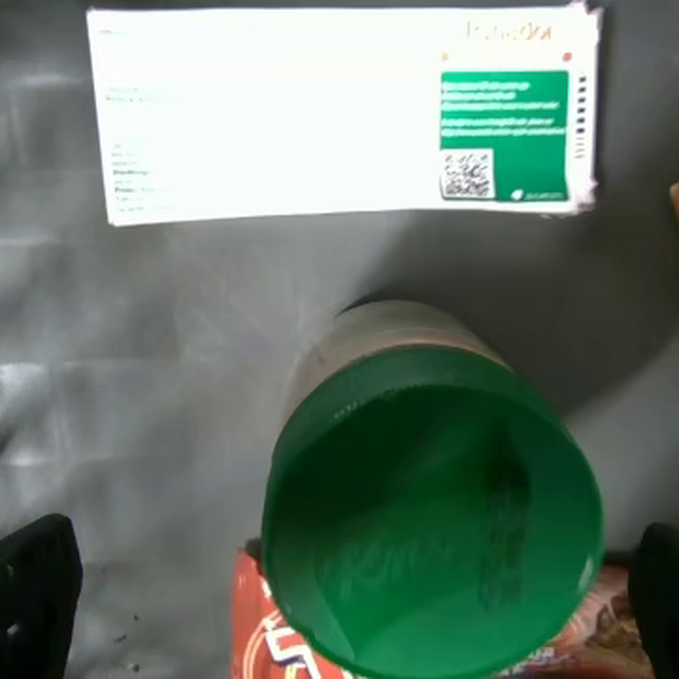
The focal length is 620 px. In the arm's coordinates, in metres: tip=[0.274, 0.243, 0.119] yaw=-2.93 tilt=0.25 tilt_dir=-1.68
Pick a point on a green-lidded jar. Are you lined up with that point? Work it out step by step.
Green-lidded jar: at (432, 508)
Spot straight below the gripper: (350, 542)
Offset right in the picture ≈ 0.013 m
Offset up in the picture ≈ 0.005 m
Picture right, in the arm's axes = (cos(yaw), sin(yaw)) = (cos(-2.93), sin(-2.93)) = (-0.978, -0.210)
Picture up, in the arm's axes = (-sin(yaw), cos(yaw)) = (0.210, -0.978)
Move = offset right · picture right + offset up · picture up = 0.013 · (-0.978, -0.210) + 0.005 · (0.210, -0.978) = (-0.012, -0.008) m
Target = tip + move = (0.274, 0.243) + (-0.012, -0.008) = (0.262, 0.235) m
Distance to move = √((-0.012)² + (-0.008)²) = 0.014 m
Lined up (within 0.02 m)? 0.014 < 0.02, so yes
